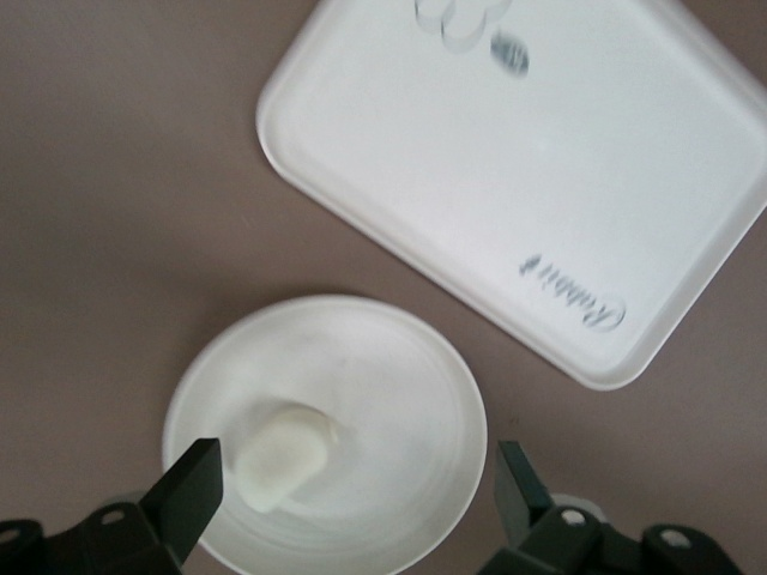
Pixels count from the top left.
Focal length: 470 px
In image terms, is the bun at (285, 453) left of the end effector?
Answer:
Yes
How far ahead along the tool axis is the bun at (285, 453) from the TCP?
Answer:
That'd be 12.3cm.
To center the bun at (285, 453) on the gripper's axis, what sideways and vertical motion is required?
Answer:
Move the gripper 5.4cm to the left and 5.0cm down.
